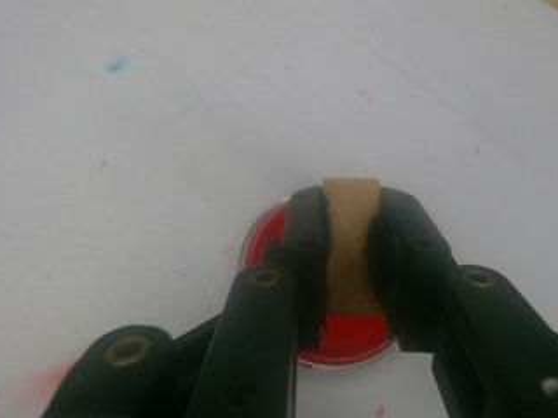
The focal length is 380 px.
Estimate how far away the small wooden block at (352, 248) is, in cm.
9.9
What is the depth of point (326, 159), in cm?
20.1
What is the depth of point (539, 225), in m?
0.209
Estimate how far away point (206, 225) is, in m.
0.175
